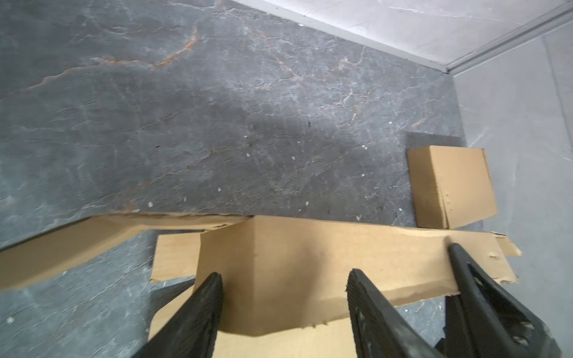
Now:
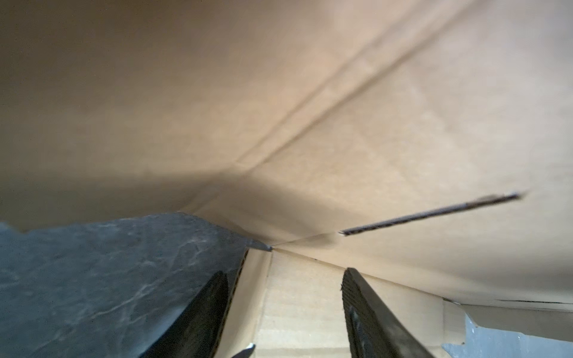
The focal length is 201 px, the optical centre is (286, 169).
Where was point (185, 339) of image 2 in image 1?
on the gripper
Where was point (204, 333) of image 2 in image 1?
on the gripper
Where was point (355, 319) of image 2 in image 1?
on the gripper
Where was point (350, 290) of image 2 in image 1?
on the gripper
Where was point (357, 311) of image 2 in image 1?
on the gripper
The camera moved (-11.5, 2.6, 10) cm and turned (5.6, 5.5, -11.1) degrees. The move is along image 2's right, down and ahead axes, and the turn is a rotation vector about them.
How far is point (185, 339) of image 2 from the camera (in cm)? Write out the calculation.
In image 1: it moves with the camera, so can't triangulate
Estimated depth ≈ 6.3 cm
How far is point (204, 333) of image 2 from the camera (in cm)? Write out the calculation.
In image 1: it moves with the camera, so can't triangulate
Estimated depth ≈ 7.7 cm
